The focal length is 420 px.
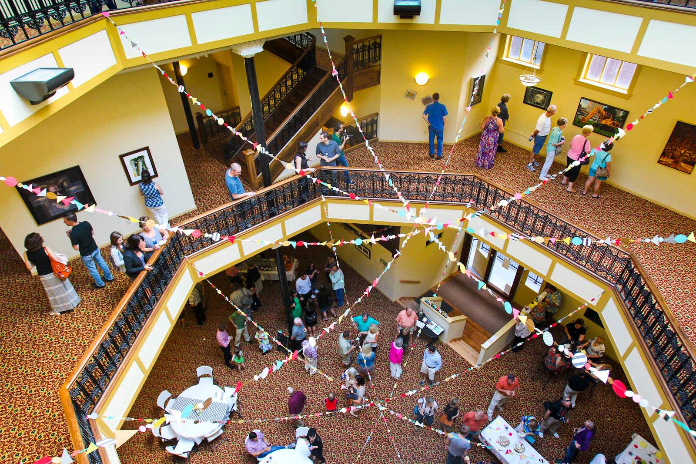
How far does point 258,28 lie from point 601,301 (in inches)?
287

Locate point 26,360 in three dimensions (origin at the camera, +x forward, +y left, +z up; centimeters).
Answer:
(539, 417, -166)

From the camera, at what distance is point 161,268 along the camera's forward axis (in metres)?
6.43

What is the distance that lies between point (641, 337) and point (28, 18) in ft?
28.2

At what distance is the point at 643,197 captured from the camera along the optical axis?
27.3 feet

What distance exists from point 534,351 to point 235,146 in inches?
343

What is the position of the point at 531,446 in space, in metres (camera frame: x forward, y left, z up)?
(7.80, -3.44, -4.02)

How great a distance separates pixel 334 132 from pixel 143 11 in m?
4.01

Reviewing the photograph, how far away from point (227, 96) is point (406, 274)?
7399mm

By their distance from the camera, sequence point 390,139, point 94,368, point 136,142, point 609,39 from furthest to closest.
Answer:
point 390,139 > point 136,142 > point 609,39 > point 94,368

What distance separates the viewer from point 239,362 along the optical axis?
9328 mm

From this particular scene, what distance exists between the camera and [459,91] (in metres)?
9.80

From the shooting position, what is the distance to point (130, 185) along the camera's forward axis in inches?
308

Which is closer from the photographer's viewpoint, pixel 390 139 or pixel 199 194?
pixel 199 194

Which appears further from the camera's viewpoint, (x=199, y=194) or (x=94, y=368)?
(x=199, y=194)

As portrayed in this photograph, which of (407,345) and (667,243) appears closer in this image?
(667,243)

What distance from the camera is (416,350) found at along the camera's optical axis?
10.2 metres

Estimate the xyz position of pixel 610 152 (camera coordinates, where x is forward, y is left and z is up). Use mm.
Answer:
(8258, -5208, 1569)

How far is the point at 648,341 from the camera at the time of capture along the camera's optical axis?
17.8ft

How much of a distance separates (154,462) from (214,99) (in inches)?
365

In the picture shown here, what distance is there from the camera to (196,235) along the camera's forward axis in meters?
6.53

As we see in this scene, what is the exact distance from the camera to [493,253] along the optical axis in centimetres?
1173

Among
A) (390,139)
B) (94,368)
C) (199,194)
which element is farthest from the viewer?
(390,139)
